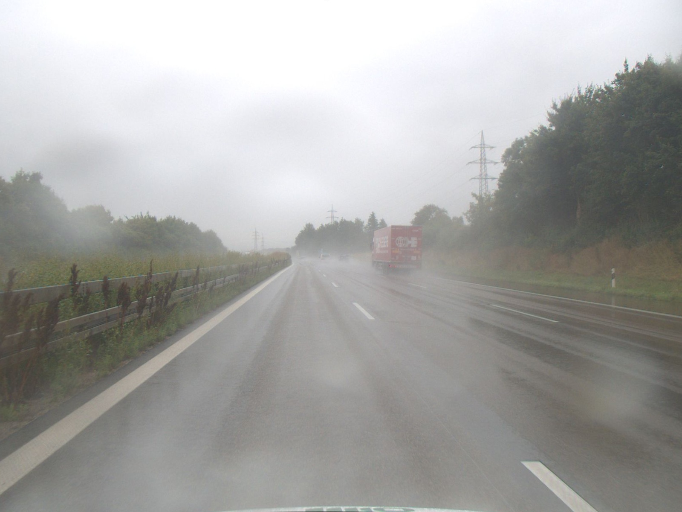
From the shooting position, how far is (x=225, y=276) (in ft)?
89.3

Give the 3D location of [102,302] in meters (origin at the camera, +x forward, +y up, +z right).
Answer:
(11.21, -0.72, -3.92)

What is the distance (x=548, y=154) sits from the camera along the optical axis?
54477mm

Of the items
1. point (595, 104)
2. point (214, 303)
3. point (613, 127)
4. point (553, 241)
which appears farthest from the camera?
point (553, 241)

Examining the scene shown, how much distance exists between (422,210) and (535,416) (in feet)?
165

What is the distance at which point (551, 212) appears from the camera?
61096 mm

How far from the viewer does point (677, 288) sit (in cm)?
3051

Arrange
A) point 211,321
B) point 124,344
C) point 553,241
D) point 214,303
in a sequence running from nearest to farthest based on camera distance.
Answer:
1. point 124,344
2. point 211,321
3. point 214,303
4. point 553,241

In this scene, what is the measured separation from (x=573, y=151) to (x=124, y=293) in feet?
159

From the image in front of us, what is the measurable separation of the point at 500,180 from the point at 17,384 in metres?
62.6

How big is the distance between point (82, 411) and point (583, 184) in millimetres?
50798

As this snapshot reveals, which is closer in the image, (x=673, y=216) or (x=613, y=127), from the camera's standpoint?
(x=673, y=216)

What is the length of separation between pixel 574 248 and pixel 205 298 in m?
37.1

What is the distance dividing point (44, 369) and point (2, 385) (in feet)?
2.14

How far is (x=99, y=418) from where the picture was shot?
21.1 ft

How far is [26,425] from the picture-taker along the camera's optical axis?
6260 mm

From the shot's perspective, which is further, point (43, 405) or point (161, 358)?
point (161, 358)

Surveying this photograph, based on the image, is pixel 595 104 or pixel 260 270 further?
pixel 595 104

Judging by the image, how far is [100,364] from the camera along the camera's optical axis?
915cm

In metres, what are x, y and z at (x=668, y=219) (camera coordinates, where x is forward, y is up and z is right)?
(39.44, 1.98, 18.52)

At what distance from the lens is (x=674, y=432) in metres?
6.27

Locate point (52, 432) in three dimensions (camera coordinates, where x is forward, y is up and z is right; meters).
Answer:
(5.88, -1.45, -2.49)

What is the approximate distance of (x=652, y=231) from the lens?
126 ft
